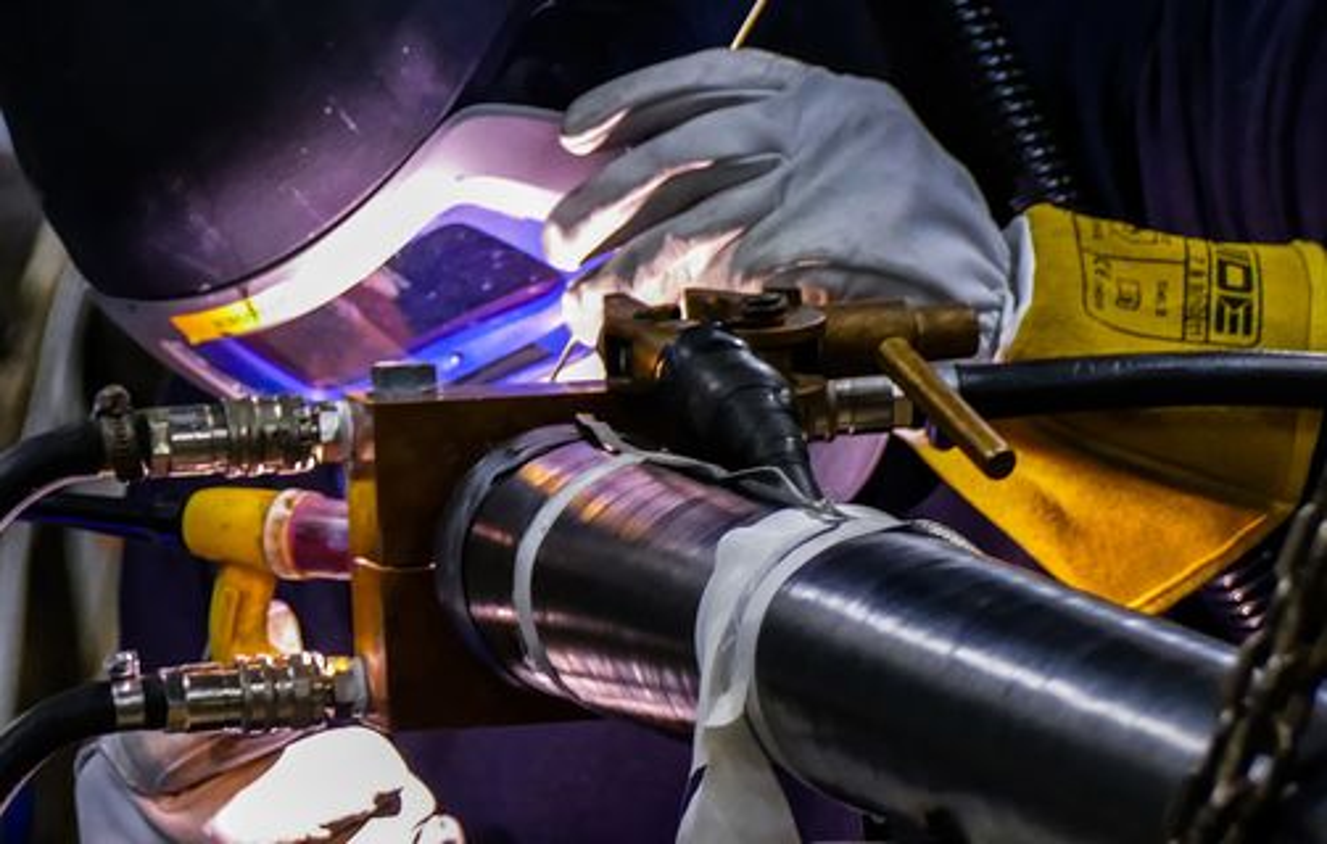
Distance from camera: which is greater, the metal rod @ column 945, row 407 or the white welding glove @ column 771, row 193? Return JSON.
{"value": "white welding glove"}
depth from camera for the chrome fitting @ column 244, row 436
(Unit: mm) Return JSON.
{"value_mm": 981}
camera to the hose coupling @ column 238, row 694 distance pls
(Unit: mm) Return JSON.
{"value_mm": 979}
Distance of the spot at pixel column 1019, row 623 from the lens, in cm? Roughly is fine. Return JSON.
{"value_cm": 67}
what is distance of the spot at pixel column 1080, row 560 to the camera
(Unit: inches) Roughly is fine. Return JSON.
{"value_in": 50}
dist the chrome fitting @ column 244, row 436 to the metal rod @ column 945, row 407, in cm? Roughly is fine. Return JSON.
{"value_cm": 23}
